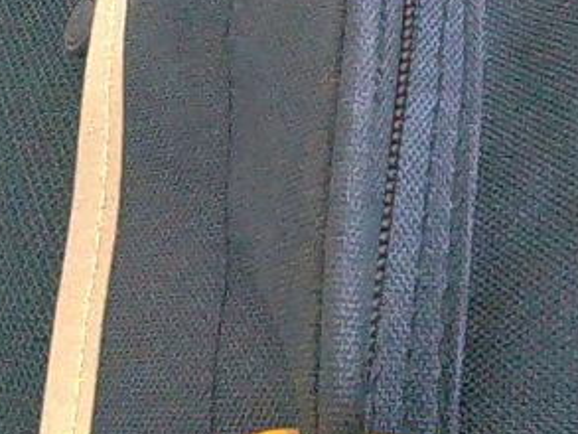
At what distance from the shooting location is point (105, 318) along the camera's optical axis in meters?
0.114

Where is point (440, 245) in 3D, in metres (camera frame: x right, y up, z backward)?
(0.018, -0.003, -0.092)

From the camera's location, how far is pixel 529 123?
109mm

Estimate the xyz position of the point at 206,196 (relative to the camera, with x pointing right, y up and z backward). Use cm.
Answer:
(-1.2, 0.3, -11.0)

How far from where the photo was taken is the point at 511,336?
0.099 metres

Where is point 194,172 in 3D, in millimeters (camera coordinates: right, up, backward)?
(-14, 6, -112)

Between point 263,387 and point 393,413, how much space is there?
0.065ft

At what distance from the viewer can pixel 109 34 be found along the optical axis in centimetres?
12.3

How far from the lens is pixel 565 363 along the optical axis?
0.096 metres

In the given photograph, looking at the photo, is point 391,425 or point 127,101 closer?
point 391,425

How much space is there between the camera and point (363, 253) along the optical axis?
84 mm

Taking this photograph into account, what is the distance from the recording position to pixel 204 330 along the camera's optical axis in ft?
0.344

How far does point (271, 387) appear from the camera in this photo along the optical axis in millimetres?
97

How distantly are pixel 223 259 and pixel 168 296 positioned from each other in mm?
10

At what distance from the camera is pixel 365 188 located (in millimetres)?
86

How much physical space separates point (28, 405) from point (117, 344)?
0.065ft

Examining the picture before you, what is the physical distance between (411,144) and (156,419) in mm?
51

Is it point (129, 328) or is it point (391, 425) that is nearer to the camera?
point (391, 425)

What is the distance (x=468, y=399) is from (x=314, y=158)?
37mm

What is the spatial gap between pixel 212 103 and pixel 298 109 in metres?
0.021
